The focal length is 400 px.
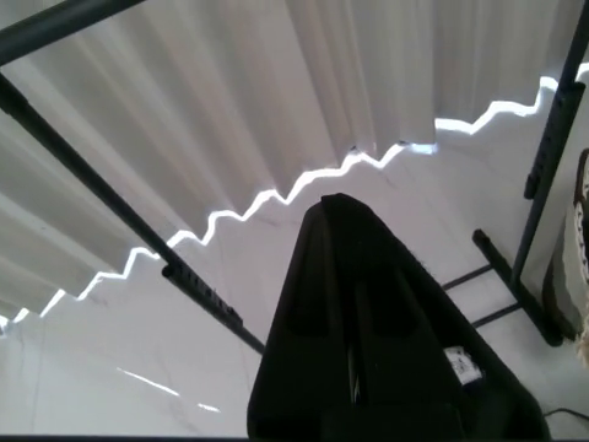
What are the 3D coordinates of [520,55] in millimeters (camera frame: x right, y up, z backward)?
(803, 586, -1392)

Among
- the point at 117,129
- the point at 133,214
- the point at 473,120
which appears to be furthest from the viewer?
the point at 473,120

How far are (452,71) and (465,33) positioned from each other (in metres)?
0.17

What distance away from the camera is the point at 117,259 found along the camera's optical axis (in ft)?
5.28

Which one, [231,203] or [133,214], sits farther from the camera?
[231,203]

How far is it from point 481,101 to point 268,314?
114.2cm

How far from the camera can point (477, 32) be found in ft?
4.15

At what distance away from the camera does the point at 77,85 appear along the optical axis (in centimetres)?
100.3

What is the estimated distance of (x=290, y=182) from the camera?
1613 mm

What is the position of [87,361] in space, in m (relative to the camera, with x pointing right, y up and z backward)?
(-0.759, -0.518, -1.459)

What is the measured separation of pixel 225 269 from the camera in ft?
4.95

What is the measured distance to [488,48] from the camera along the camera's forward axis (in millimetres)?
1332

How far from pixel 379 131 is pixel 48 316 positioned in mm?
1512

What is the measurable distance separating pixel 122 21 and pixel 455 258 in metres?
1.17

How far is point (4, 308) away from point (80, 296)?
0.943 ft

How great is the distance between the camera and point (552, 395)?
101.9 centimetres

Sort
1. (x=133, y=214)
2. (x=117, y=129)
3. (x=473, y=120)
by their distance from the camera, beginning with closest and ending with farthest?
(x=133, y=214)
(x=117, y=129)
(x=473, y=120)

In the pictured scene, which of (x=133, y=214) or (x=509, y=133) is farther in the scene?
(x=509, y=133)

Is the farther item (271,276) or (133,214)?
(271,276)

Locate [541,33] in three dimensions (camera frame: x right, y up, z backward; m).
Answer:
(0.821, 0.622, -1.300)

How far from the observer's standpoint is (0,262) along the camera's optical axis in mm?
1378

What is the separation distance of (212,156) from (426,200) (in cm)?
77.8

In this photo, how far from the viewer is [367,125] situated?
1459 mm
